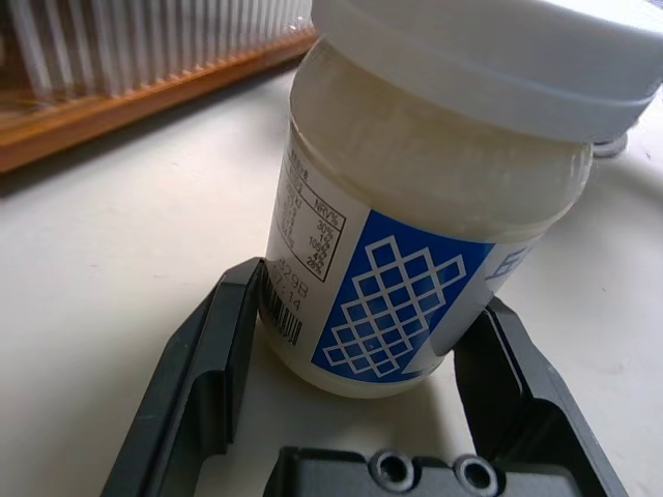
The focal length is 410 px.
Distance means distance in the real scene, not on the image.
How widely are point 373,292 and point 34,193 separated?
0.422ft

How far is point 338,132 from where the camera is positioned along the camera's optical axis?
63 millimetres

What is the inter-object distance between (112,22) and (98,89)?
0.02 m

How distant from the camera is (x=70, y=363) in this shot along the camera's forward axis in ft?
0.32

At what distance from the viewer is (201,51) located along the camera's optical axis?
188mm

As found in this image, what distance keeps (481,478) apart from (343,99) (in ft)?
0.20

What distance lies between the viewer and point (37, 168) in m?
0.15

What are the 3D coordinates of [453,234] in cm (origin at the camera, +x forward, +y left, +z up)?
(6.4, -1.9, 0.2)

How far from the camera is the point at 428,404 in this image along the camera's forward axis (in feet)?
0.35

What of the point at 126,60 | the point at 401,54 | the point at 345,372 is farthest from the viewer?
the point at 126,60

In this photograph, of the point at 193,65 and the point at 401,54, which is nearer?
the point at 401,54

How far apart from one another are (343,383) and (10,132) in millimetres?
129

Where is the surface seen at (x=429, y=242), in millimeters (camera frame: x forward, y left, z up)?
(65, -16, 1)

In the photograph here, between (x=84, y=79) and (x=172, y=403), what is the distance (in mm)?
132

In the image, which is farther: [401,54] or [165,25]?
[165,25]

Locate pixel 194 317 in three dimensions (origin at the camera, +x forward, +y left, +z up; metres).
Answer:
(0.079, 0.027, -0.013)

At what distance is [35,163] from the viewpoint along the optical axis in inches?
5.84

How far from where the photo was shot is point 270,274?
90 mm

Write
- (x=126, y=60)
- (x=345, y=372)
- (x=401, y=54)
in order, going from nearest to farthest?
(x=401, y=54) < (x=345, y=372) < (x=126, y=60)

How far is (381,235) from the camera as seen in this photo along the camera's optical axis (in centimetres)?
6.6

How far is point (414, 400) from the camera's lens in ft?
0.35

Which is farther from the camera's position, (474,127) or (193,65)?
(193,65)
